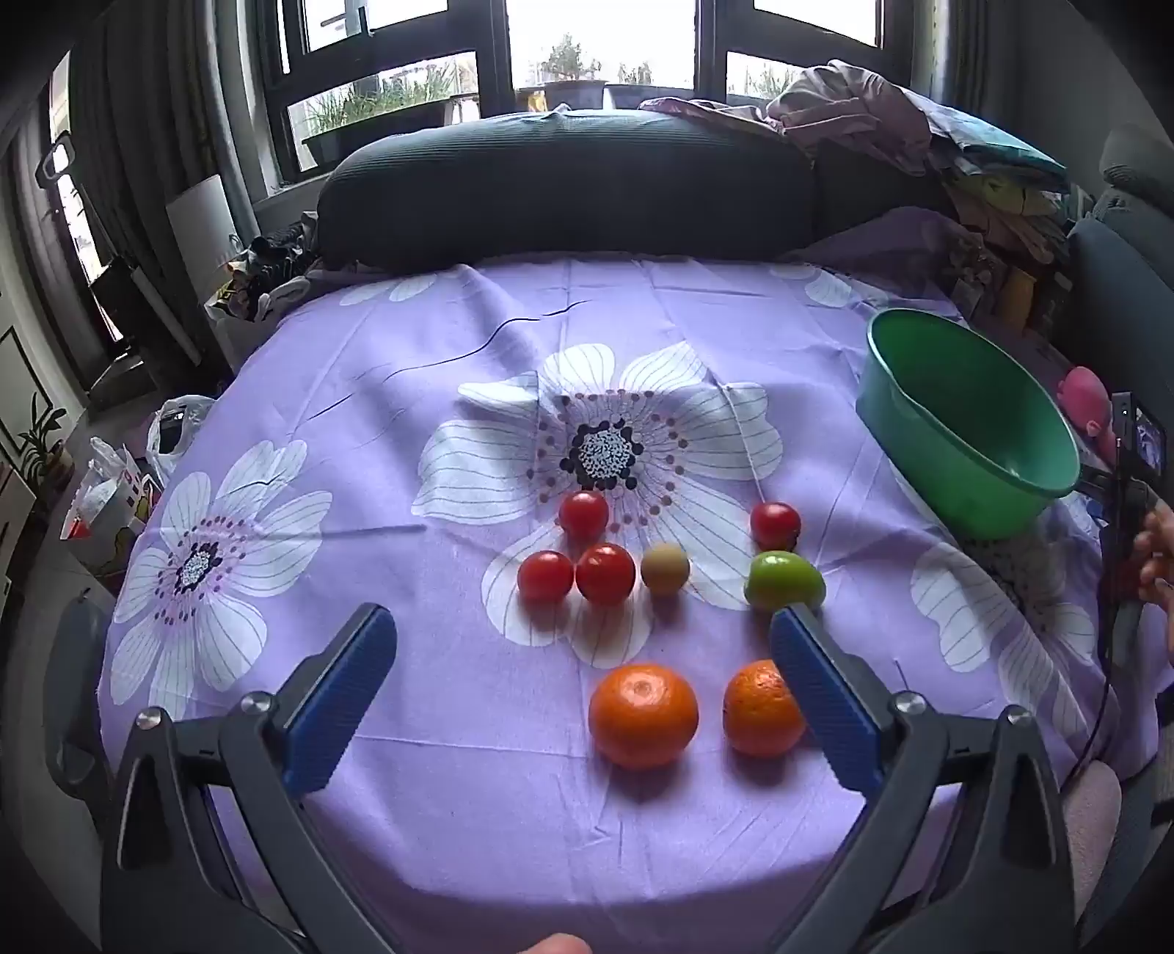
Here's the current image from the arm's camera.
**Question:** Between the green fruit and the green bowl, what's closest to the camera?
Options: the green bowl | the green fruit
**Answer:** the green fruit

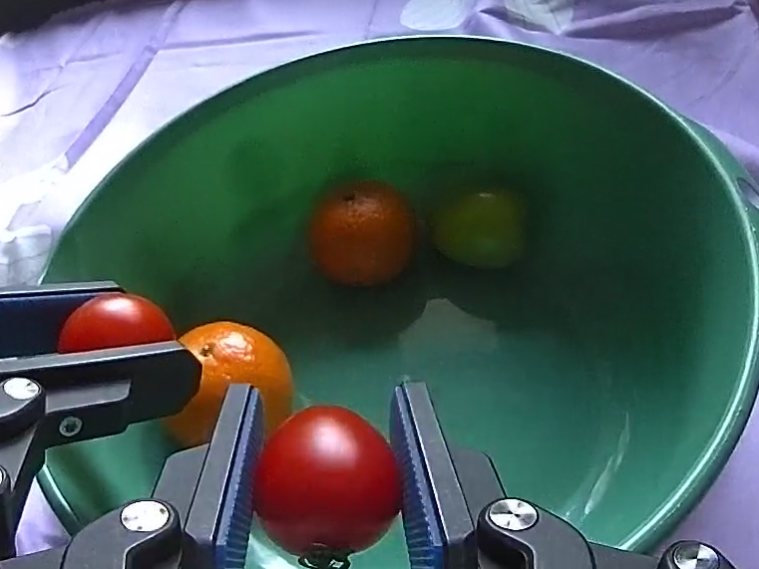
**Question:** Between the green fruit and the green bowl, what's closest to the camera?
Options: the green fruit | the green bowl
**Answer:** the green bowl

